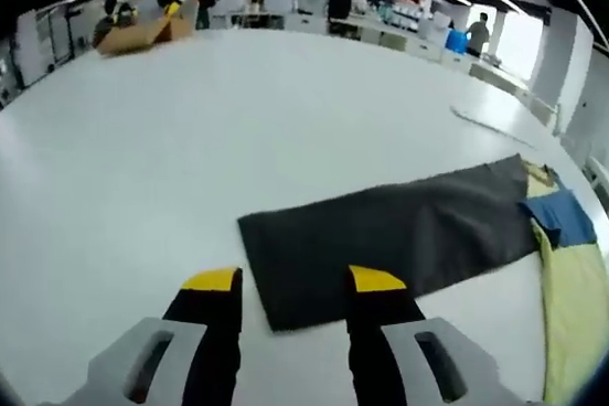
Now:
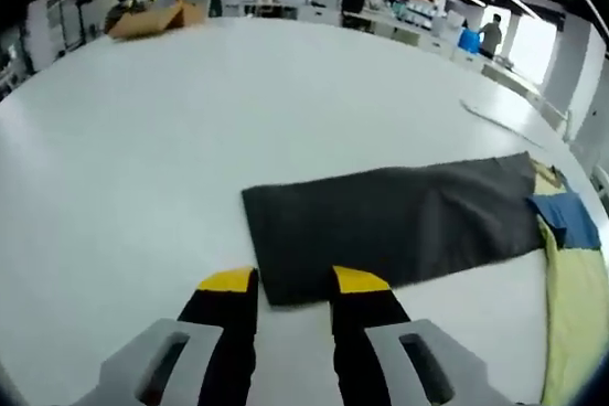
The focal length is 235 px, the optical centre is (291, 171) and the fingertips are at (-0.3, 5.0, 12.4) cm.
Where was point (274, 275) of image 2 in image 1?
[274, 302]
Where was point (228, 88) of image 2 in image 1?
[218, 106]
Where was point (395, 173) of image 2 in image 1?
[389, 191]
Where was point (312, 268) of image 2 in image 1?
[309, 292]
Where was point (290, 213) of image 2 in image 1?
[288, 239]
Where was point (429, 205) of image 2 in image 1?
[423, 221]
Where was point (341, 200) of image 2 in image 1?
[336, 222]
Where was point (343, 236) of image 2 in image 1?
[339, 258]
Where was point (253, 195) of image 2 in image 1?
[249, 223]
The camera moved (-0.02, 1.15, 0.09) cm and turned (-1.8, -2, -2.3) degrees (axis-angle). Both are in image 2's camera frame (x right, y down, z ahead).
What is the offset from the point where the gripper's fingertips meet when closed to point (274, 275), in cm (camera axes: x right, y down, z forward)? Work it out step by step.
Same point in image 1: (274, 302)
Lens distortion: too large to triangulate
Depth ≈ 13.0 cm
Right of the camera ≈ -1.0 cm
Down from the camera ≈ 6.2 cm
From the fingertips = (right, down, depth) - fingertips = (-1.0, 6.2, 13.0) - (-0.3, 5.0, 12.4) = (-0.7, 1.2, 0.6) cm
Is that point where the fingertips would close? maybe
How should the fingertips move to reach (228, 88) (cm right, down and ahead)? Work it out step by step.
Same point in image 1: (218, 106)
Lens distortion: small
Without the rotation = (218, 106) rotated by (1.8, 2, 2.3) degrees = (229, 96)
Shift in y = 96 - 88 = 8 px, too small to triangulate
Depth ≈ 31.3 cm
Right of the camera ≈ -9.0 cm
Down from the camera ≈ -11.8 cm
From the fingertips = (right, down, depth) - fingertips = (-9.0, -11.8, 31.3) - (-0.3, 5.0, 12.4) = (-8.7, -16.8, 18.9) cm
Is that point where the fingertips would close? no
